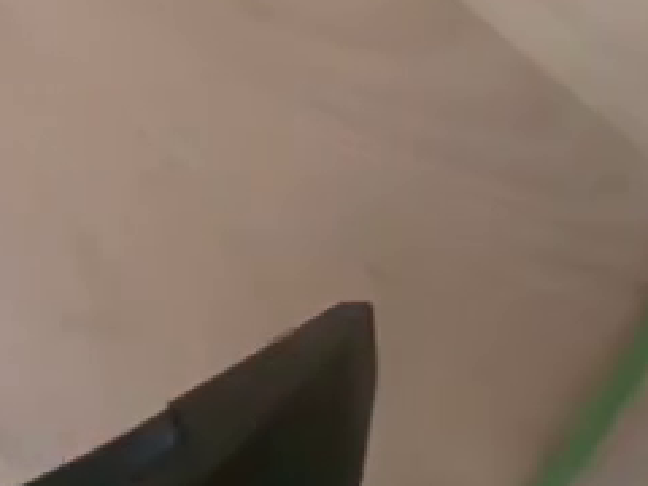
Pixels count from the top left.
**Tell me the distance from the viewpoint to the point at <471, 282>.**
12.9 centimeters

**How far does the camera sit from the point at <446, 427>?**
13.3 centimeters

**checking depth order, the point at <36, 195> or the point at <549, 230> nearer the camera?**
the point at <549, 230>

